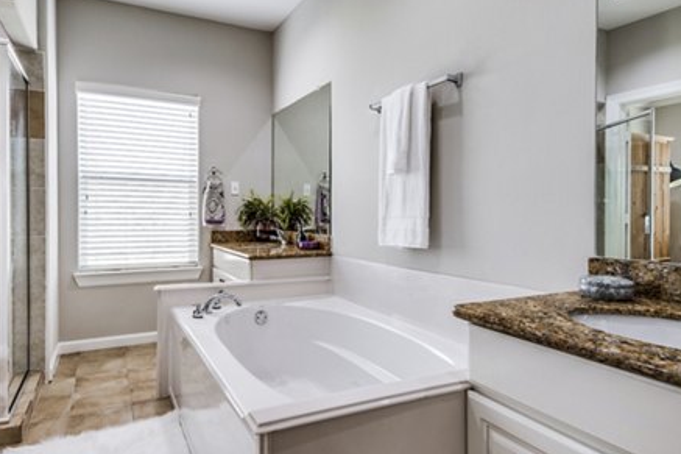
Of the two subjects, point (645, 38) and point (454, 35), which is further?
point (454, 35)

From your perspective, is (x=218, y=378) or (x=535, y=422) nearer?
(x=535, y=422)

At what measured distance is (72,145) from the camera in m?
3.11

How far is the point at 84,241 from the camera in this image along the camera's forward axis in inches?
125

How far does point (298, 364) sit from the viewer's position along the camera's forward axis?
7.73ft

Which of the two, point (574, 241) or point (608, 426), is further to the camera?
point (574, 241)

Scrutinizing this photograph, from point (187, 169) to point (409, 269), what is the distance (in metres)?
2.12

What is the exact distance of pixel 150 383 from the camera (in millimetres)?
2670

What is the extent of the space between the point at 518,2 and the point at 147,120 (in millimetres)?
2709

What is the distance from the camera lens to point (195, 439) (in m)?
1.80

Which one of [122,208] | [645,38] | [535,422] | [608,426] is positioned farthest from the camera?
[122,208]

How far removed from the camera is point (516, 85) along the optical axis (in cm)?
167

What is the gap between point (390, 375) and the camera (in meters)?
2.06

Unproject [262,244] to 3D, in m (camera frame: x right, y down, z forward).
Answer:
(-0.60, 0.13, 3.42)

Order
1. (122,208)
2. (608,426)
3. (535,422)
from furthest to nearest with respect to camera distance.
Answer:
(122,208), (535,422), (608,426)

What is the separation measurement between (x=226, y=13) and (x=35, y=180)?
187 centimetres

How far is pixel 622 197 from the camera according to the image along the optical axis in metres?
1.41

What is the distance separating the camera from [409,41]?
7.20 feet

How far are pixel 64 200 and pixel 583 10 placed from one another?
3.23m

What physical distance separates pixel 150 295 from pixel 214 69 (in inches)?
73.6

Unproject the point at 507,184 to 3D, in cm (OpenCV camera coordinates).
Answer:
(62, -16, 172)

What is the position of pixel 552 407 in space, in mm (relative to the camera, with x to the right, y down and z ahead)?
(460, 395, 1025)

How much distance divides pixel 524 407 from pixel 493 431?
0.44ft
